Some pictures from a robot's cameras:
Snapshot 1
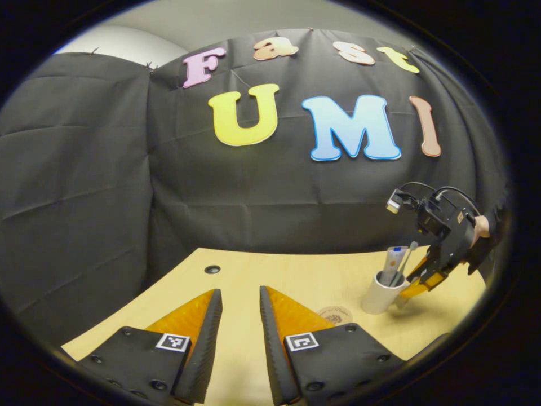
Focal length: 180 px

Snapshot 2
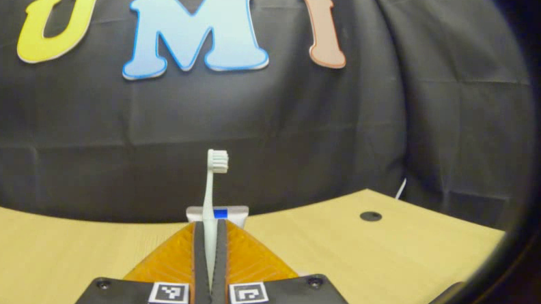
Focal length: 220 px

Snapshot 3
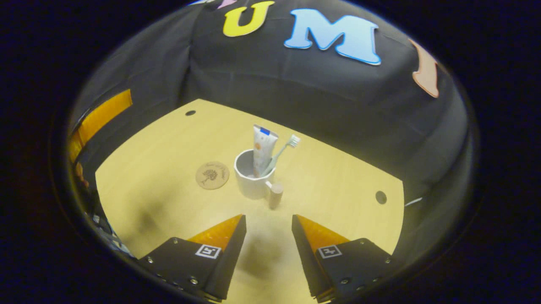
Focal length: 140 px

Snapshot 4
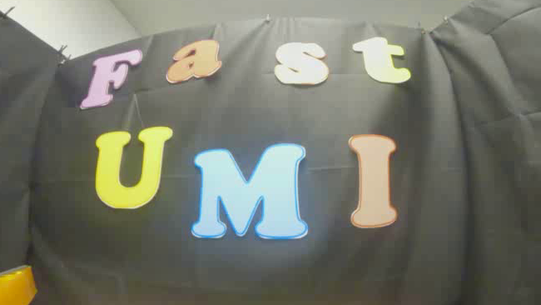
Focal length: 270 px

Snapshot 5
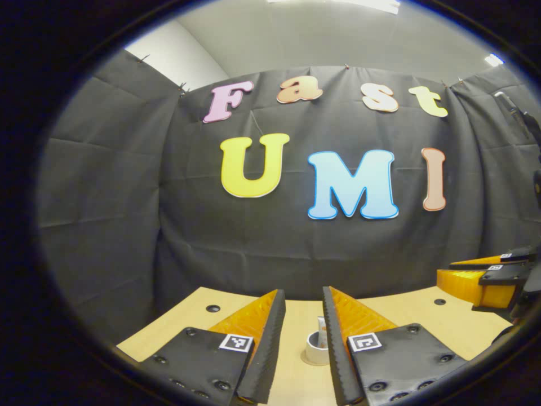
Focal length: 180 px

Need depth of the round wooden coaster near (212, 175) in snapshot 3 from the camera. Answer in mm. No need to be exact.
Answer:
336 mm
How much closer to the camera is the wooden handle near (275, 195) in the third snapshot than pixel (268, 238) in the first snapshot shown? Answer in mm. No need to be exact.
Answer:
651 mm
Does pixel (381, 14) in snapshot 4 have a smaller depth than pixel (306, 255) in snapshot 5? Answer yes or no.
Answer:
No
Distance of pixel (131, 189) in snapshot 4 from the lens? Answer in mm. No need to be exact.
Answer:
662 mm
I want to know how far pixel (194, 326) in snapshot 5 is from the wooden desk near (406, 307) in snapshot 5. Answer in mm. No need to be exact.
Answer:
871 mm
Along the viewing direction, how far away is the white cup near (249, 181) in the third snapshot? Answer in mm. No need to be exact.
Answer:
234 mm
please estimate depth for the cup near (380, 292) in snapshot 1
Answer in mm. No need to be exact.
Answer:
341 mm
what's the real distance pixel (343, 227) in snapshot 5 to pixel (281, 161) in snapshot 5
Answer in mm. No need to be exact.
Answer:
454 mm
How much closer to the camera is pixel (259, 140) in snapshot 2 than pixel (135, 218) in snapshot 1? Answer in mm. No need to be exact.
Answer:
178 mm
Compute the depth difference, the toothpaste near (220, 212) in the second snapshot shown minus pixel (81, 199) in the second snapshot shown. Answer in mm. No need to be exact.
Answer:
-287 mm
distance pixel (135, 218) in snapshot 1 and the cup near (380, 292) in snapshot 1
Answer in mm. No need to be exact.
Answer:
1166 mm
